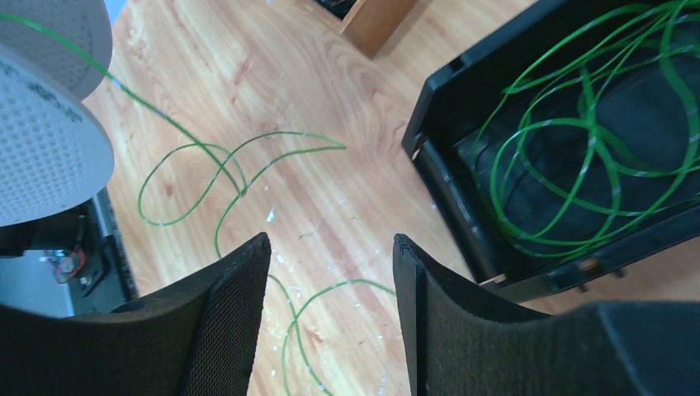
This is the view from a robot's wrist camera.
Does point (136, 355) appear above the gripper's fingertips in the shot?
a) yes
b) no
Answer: b
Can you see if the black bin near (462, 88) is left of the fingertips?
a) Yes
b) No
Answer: b
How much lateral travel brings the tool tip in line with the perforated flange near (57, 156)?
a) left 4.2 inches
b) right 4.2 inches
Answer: a
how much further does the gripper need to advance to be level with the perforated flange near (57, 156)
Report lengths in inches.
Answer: 0.7 inches
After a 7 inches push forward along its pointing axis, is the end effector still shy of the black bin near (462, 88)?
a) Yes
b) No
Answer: b
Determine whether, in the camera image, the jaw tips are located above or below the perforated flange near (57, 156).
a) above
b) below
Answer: b
